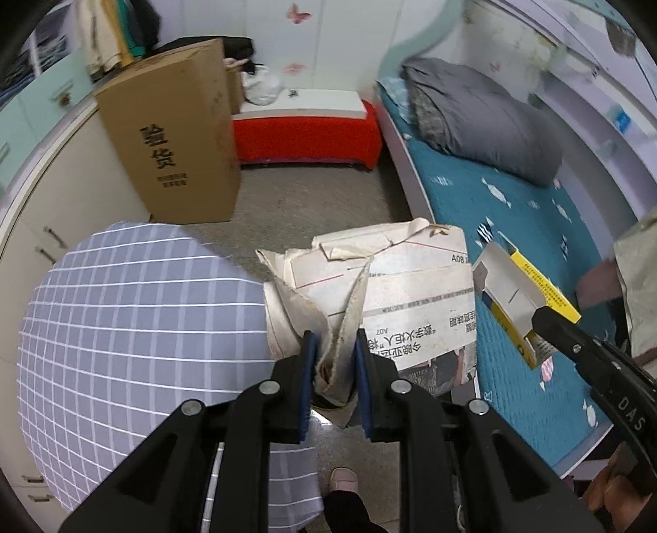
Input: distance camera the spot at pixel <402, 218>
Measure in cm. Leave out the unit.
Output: 130.7
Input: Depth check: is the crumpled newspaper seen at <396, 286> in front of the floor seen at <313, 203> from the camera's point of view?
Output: yes
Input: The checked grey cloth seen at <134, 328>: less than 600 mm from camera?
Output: yes
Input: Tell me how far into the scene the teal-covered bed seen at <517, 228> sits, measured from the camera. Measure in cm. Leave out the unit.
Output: 80.3
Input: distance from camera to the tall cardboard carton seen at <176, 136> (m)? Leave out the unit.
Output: 0.743
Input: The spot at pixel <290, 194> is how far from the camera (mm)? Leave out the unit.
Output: 1326
